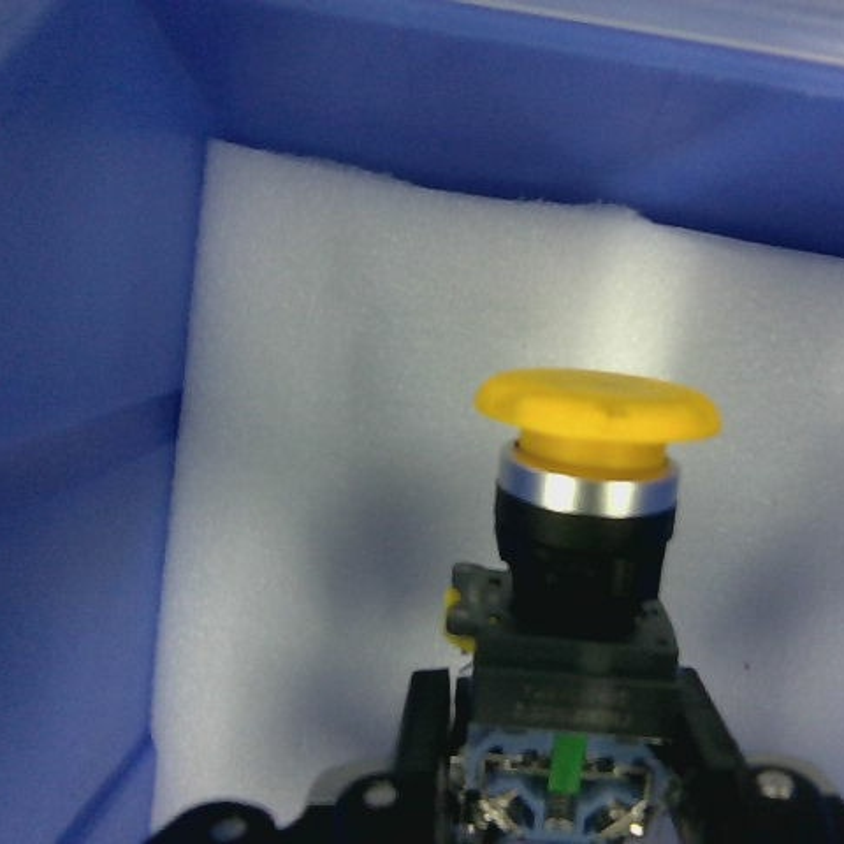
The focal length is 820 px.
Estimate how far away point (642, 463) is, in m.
0.128
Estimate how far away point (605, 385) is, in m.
0.134
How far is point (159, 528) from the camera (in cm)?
17.5
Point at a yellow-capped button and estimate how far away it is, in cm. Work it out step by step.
Pixel: (584, 421)
Edges: (484, 414), (716, 433)
Size in the image = √((716 - 484)² + (433 - 414)²) = 233 px
Actual size ≈ 3.8 cm
Distance = focal length × actual size / size in the image = 820 × 3.8 / 233 = 13.4 cm
